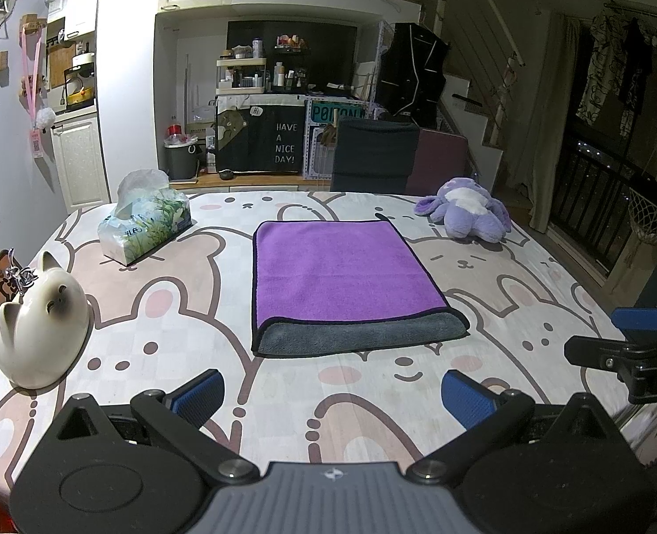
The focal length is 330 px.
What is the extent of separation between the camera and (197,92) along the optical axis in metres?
2.172

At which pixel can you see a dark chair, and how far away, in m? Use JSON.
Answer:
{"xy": [373, 155], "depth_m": 1.397}

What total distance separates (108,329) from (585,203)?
11.091 ft

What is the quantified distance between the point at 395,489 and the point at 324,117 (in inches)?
89.77

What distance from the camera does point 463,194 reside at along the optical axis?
2.382ft

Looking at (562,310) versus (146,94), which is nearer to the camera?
(562,310)

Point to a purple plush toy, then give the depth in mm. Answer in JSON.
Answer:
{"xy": [468, 210], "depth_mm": 680}

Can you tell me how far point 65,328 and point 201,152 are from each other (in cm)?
228.1

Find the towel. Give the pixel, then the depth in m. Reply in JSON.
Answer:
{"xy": [347, 278], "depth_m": 0.525}

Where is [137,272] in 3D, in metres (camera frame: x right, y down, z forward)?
(-0.325, 0.003, 0.495)

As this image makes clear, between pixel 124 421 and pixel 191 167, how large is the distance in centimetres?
241.4

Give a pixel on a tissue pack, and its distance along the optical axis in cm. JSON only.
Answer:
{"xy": [146, 225], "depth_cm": 51.1}

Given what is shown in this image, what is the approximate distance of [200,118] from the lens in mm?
2296

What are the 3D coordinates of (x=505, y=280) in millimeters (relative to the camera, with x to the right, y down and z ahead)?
(345, 21, 579)

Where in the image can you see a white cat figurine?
[40, 327]

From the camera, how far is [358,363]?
15.38 inches

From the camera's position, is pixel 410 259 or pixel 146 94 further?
pixel 146 94

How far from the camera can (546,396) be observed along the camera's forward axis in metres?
0.355

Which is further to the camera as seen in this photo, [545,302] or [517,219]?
[517,219]

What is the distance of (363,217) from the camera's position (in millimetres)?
723

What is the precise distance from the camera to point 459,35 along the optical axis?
1.793 metres

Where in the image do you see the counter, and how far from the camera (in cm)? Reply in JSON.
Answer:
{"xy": [378, 415], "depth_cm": 33.0}

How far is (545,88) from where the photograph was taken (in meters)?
2.330
